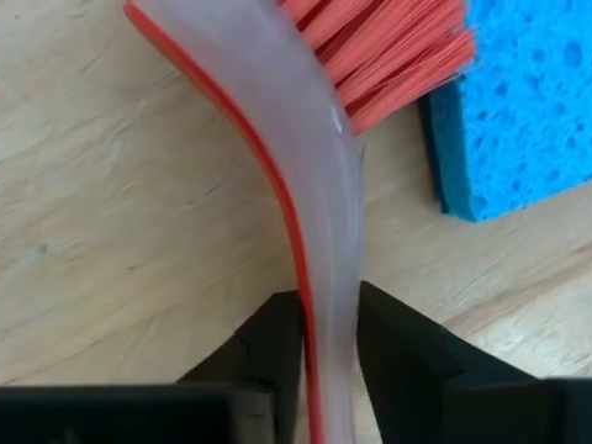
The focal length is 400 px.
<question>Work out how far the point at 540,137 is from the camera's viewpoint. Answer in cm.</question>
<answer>8.7cm.</answer>
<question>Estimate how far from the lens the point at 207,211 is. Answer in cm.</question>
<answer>9.2cm.</answer>
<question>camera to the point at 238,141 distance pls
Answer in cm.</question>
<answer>8.6cm.</answer>
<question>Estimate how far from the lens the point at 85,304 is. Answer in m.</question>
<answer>0.091m.</answer>
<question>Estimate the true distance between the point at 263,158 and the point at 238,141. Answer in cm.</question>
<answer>0.7cm.</answer>
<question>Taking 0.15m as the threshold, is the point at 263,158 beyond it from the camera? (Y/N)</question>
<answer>N.</answer>
